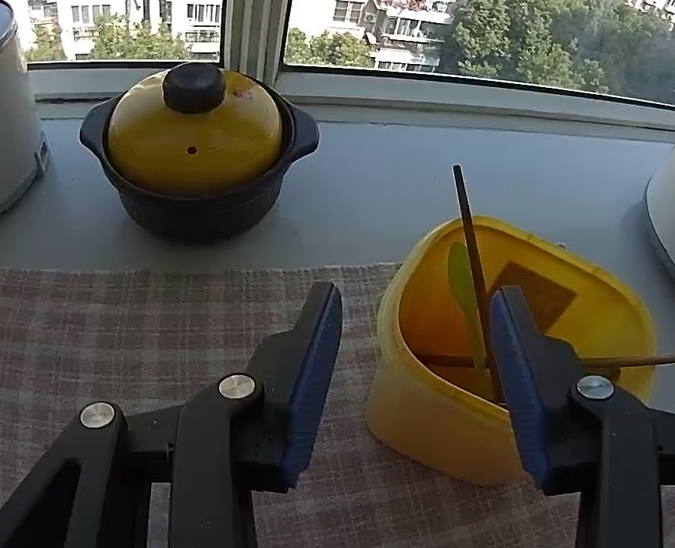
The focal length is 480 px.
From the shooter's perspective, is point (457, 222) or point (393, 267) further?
point (393, 267)

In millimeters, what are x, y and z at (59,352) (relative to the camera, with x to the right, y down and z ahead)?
(-207, 68, 308)

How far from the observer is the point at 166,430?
0.256 ft

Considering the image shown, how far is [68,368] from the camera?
0.304m

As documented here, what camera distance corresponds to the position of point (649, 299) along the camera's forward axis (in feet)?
1.377

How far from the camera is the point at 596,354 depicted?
10.38 inches

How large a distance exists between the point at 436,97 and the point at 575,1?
8.88 inches

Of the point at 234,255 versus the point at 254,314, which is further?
the point at 234,255

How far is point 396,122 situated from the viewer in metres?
0.525

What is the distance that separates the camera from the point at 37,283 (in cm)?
33.4

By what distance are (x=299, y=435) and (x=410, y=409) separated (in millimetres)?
163

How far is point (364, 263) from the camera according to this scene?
0.404m

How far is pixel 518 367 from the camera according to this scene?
8.7cm

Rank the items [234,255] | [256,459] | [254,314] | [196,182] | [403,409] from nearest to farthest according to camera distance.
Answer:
[256,459] < [403,409] < [196,182] < [254,314] < [234,255]

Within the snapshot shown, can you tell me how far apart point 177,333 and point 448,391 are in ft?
0.714

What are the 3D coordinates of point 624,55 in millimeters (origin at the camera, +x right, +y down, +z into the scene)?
(417, -308, 549)

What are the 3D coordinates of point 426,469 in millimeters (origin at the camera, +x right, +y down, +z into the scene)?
(56, 138, 307)

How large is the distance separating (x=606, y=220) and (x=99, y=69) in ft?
2.012

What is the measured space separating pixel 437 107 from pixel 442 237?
1.155ft

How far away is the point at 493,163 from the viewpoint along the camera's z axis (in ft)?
1.672

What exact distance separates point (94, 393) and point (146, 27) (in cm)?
37.7

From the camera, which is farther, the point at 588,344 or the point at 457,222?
the point at 588,344

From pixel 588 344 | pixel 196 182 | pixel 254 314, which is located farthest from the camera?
pixel 254 314
